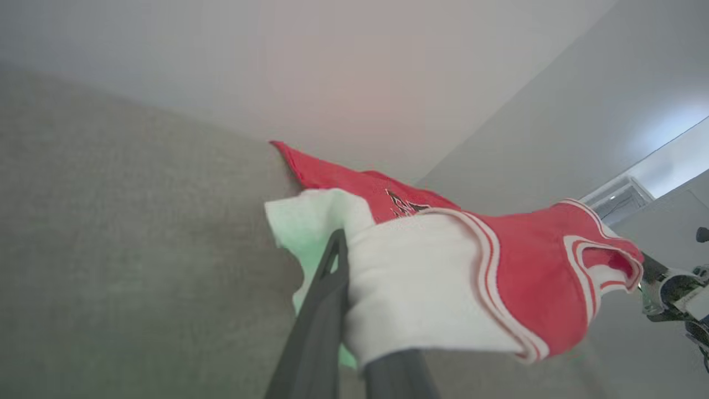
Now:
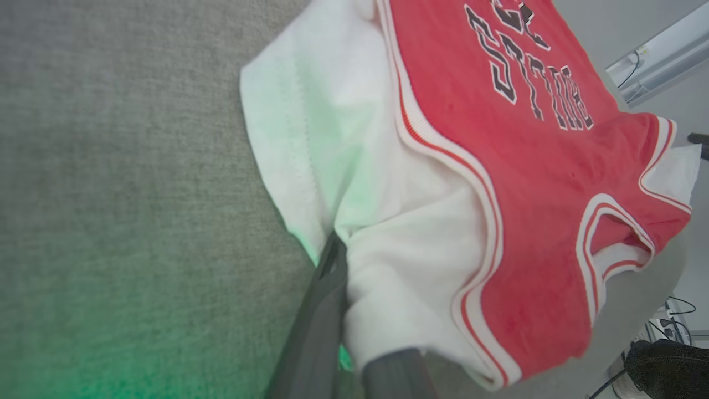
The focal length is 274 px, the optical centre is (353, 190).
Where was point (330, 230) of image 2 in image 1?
moved
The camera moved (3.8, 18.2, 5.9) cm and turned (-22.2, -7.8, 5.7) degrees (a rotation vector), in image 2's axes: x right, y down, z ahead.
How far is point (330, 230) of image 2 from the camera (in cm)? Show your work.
In image 1: it moved, so can't triangulate
Depth ≈ 8.8 cm
